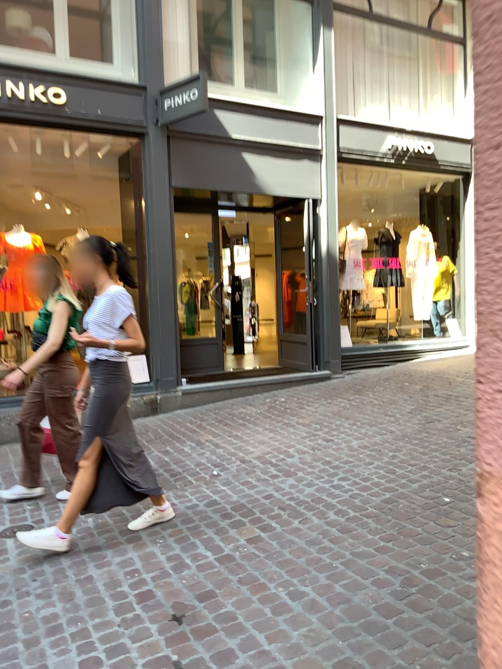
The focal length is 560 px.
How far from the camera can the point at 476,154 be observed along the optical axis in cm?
62

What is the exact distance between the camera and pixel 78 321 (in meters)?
3.56

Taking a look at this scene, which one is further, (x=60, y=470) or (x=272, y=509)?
(x=60, y=470)

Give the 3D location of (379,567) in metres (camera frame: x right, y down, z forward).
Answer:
(0.57, 1.05, 2.49)

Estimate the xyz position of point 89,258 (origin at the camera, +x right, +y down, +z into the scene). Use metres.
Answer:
(-0.88, -0.40, 3.01)

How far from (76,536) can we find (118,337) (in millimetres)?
1160

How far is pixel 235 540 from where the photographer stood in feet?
9.52

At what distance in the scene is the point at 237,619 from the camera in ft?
7.24

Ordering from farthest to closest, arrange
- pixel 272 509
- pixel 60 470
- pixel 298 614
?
1. pixel 60 470
2. pixel 272 509
3. pixel 298 614

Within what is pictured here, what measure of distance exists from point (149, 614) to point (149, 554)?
0.56 metres

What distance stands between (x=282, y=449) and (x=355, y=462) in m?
0.70

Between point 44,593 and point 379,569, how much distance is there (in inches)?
60.3

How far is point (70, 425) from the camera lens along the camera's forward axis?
12.3ft

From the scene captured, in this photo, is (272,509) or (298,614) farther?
(272,509)

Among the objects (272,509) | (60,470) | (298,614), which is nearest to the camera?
(298,614)

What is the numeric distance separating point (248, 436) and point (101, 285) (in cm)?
237

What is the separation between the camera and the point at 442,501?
3.09m

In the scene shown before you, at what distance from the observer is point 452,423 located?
15.2 feet

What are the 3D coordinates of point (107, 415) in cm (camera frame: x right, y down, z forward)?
(-78, 45, 299)

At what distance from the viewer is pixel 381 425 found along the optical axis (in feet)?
15.9

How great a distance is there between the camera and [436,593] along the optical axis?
88.3 inches

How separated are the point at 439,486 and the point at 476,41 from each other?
3.10 m
